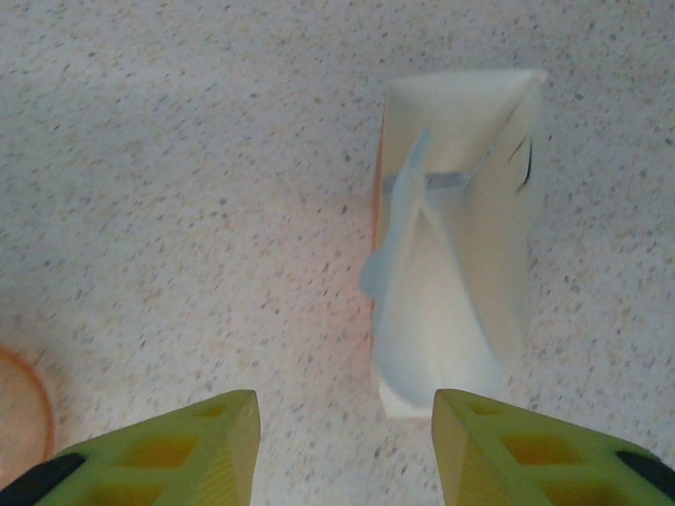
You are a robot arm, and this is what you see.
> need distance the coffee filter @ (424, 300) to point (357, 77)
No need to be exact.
around 14 cm
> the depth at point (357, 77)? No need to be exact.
around 26 cm
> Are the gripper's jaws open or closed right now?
Open
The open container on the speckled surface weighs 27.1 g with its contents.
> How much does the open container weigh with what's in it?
27.1 g
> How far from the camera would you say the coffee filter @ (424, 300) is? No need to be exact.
around 22 cm
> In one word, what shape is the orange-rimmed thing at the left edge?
Round
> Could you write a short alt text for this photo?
A gripper's yellow-green jaws point toward an open container with white paper inside on a speckled surface.
